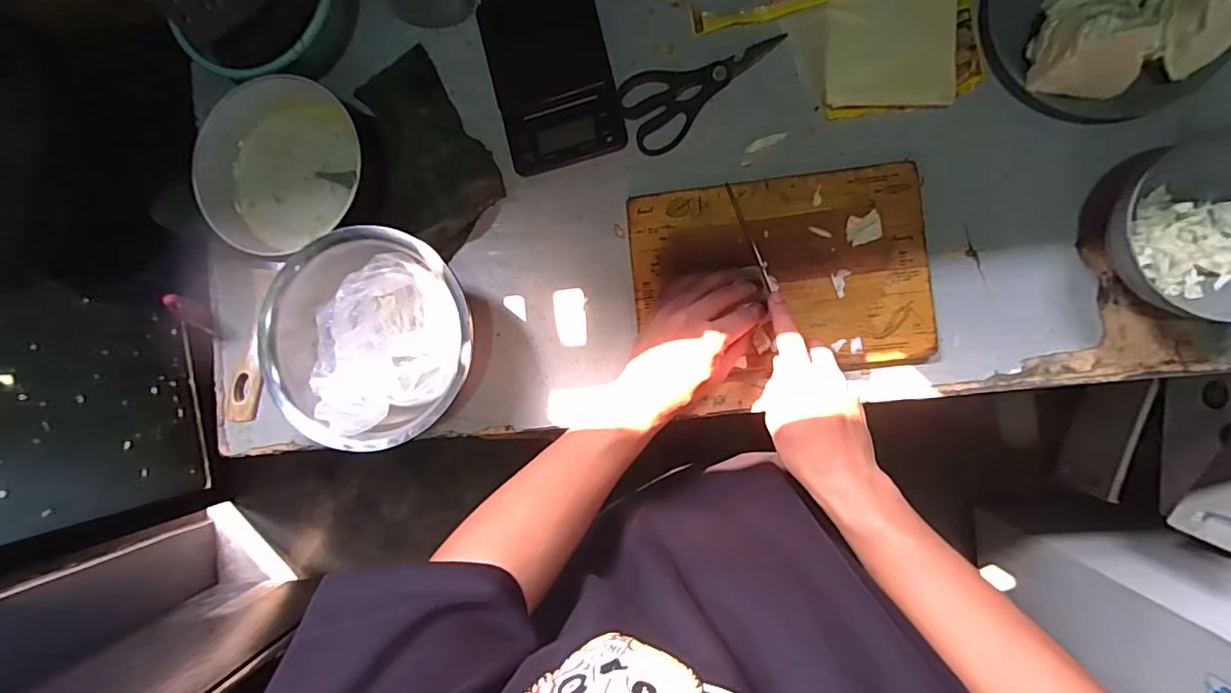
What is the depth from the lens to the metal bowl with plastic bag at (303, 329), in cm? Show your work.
Edges: (364, 224), (364, 452)
Real size across the line of sight ≈ 24.2 cm
Size in pixels = 452 − 224 = 228 px
Focal length ≈ 540 px
Distance from the camera = focal length × real size ÷ size in pixels = 540 × 24.2 ÷ 228 = 57.3 cm
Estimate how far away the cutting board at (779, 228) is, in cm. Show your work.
Edges: (630, 265), (929, 265)
Real size across the line of sight ≈ 31.0 cm
Size in pixels = 929 − 630 = 299 px
Distance from the camera = focal length × real size ÷ size in pixels = 540 × 31.0 ÷ 299 = 56.0 cm
